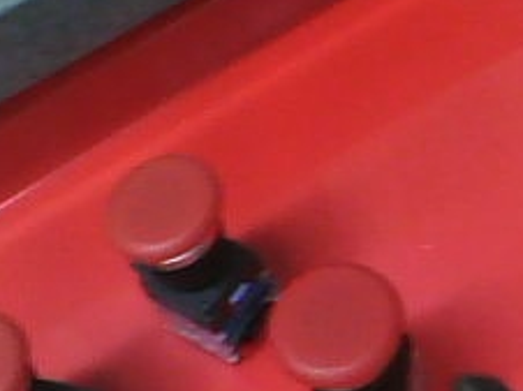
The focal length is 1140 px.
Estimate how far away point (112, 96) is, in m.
0.46
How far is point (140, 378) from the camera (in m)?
0.40
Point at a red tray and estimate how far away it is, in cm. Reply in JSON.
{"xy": [445, 96], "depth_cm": 44.5}
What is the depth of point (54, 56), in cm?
42.0
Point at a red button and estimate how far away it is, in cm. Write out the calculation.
Location: (336, 329)
Edge pixels: (293, 371), (384, 280)
Apparent size = √((384 − 293)² + (371 − 280)²) = 129 px
True size ≈ 3.6 cm
Depth = focal length × true size / apparent size = 1140 × 3.6 / 129 = 31.8 cm
